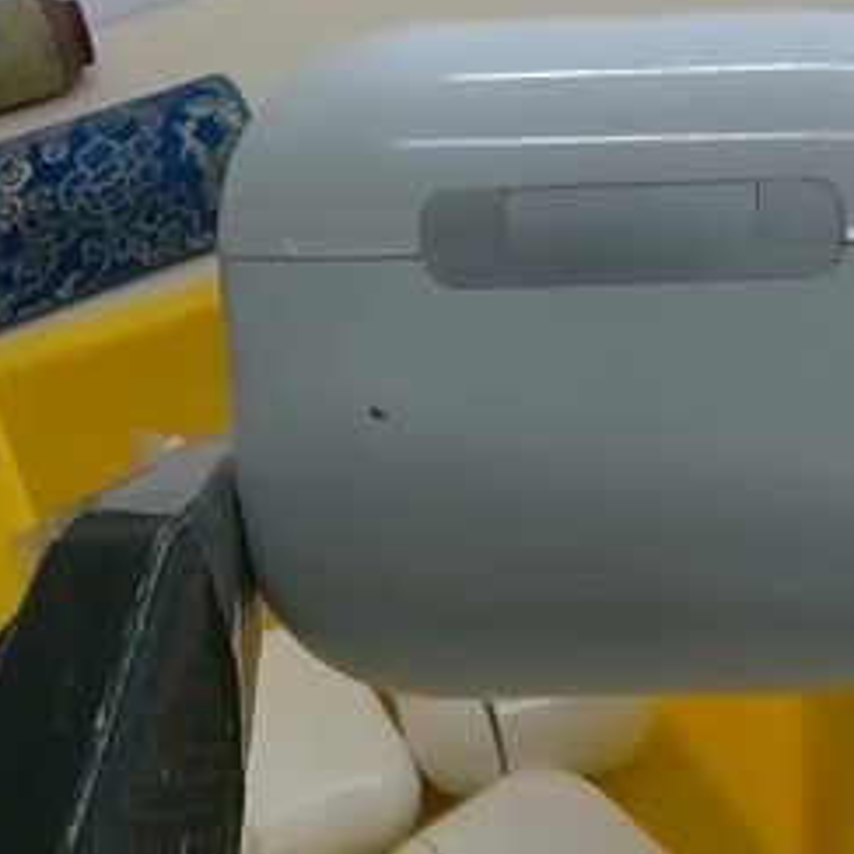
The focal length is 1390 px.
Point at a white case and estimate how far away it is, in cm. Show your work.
Pixel: (624, 316)
Edges: (618, 20), (637, 692)
Size in pixels = √((637 - 618)² + (692 - 20)²) = 672 px
Physical size ≈ 4.5 cm
Distance = focal length · physical size / size in pixels = 1390 · 4.5 / 672 = 9.3 cm
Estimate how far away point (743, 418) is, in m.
0.086
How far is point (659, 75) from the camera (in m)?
0.086
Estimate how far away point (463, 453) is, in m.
0.087
